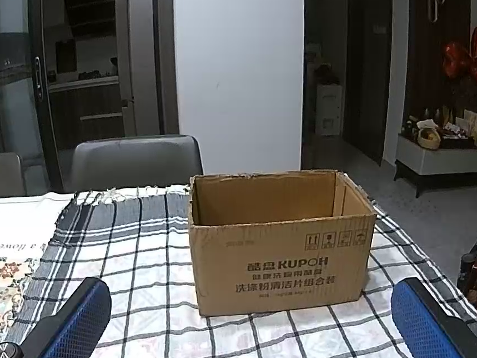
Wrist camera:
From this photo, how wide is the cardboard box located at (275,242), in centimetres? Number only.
22.7
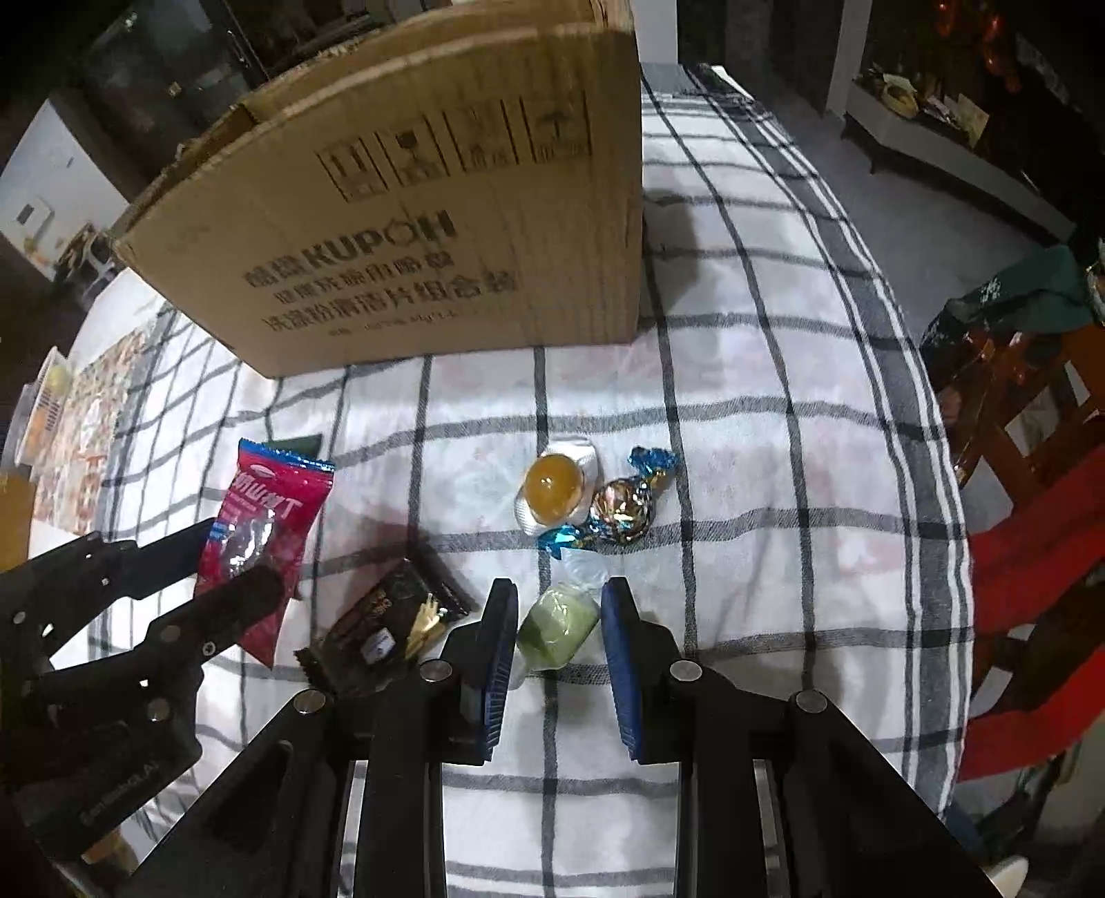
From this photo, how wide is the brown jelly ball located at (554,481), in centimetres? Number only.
2.4
